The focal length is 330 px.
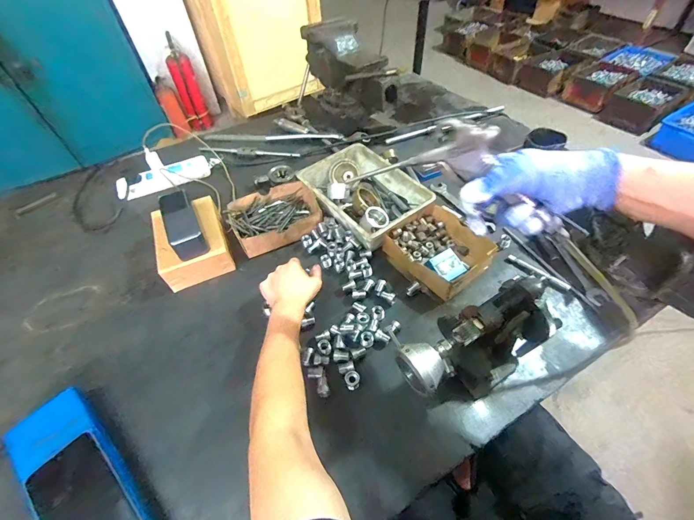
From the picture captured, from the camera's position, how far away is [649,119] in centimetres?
194.6

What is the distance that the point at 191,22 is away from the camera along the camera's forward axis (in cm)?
193.2

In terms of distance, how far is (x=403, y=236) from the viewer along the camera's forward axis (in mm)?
622

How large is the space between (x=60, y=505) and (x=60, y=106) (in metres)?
2.027

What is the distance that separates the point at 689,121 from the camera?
184.3 centimetres

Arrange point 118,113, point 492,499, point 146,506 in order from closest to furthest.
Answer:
1. point 146,506
2. point 492,499
3. point 118,113

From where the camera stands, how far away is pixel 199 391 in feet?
1.656

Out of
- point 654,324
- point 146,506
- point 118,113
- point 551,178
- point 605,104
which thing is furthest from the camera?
point 605,104

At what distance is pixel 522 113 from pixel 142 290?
2.399 m

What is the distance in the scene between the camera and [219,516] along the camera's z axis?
40.0cm

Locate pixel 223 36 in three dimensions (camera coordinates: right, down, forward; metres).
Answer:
(-0.648, -1.175, 1.731)

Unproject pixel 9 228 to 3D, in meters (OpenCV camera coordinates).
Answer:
(-0.780, -0.073, 0.761)

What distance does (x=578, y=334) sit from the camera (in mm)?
524

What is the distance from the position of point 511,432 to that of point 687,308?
34.2 centimetres

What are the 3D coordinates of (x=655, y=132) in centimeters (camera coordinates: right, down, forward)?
(181.9, -75.4, 194.4)

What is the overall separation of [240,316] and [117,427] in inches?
9.01

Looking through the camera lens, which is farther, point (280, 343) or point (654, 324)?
point (654, 324)

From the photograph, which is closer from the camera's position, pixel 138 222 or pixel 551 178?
pixel 551 178

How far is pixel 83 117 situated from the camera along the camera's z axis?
1.751 m

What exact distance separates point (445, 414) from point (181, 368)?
0.405 meters

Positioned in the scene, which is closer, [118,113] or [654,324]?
[654,324]

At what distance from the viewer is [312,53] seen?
3.326 ft

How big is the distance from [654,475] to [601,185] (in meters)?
1.032
